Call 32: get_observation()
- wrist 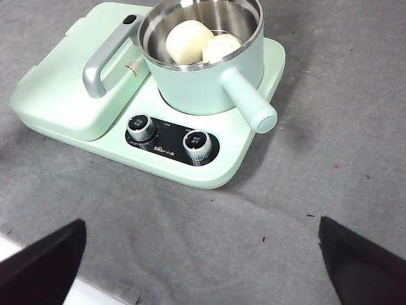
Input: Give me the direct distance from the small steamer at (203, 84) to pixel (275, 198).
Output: about 165 millimetres
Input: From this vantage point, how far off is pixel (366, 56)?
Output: about 509 millimetres
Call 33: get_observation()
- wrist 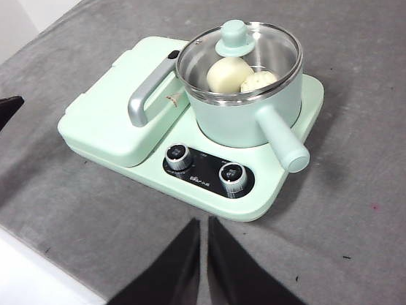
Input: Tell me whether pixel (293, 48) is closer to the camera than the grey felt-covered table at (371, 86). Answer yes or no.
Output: yes
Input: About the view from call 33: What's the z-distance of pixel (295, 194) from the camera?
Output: about 443 millimetres
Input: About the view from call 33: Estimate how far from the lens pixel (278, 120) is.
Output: about 378 millimetres
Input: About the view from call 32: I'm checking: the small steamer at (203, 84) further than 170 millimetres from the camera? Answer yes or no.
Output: yes
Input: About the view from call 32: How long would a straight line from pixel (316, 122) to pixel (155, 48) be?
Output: about 242 millimetres
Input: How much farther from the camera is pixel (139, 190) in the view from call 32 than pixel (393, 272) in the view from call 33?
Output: 97 millimetres
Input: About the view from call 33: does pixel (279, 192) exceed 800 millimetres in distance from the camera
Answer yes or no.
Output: no
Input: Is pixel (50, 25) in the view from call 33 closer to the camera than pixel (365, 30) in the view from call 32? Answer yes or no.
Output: no
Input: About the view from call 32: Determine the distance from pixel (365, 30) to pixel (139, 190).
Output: about 440 millimetres
